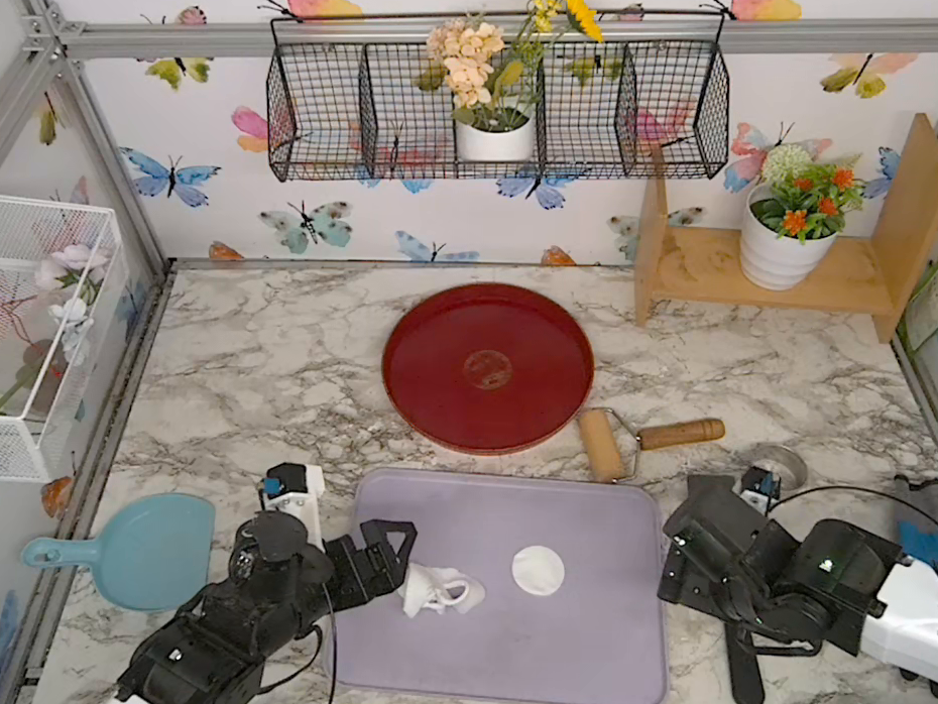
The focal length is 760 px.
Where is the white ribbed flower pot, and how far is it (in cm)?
(771, 261), 105.9 cm
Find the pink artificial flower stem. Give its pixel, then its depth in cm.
(73, 321), 71.7 cm
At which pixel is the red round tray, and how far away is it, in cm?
(484, 367), 110.5 cm
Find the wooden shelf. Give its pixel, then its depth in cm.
(703, 268), 113.0 cm
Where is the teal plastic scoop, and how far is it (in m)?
(146, 553), 0.921 m
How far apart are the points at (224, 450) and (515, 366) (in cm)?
41.7
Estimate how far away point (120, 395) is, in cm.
113.1
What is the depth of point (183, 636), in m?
0.583
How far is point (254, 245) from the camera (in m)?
1.248
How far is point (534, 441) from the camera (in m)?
0.996
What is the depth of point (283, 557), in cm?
59.7
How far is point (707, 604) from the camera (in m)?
0.704
